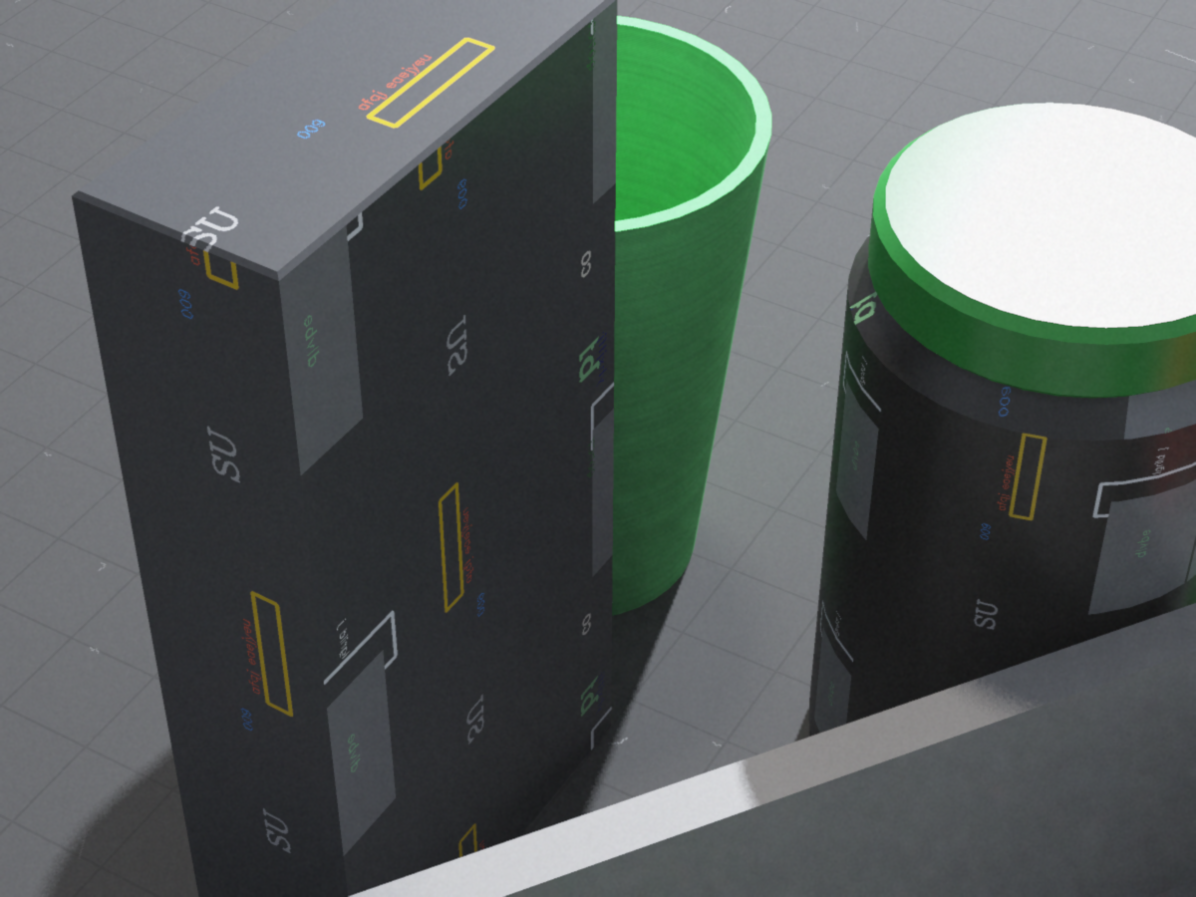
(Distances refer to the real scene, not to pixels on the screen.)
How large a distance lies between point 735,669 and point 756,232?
0.16 metres

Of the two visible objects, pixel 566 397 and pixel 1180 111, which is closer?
pixel 566 397

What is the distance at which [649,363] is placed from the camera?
45.9 centimetres

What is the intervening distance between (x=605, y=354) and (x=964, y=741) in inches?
3.71

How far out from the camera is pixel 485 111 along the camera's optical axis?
34.9 centimetres

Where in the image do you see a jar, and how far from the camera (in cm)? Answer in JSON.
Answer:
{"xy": [1011, 405], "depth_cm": 38.4}

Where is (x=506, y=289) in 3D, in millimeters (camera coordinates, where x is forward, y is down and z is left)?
(376, -26, 15)

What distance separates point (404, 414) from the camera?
0.36 metres

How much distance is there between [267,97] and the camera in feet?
1.15

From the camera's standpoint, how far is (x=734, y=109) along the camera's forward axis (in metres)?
0.47

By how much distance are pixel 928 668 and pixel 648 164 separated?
13.5 centimetres

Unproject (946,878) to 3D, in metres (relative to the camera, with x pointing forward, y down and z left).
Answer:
(0.417, 0.078, -0.063)

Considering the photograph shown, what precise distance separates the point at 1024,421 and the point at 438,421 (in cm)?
9.7

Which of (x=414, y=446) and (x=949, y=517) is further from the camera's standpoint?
(x=949, y=517)

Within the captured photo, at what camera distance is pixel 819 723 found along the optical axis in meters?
0.47

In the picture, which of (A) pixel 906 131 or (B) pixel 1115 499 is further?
(A) pixel 906 131

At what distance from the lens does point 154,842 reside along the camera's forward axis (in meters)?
0.47

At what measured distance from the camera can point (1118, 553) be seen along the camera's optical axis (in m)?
0.40
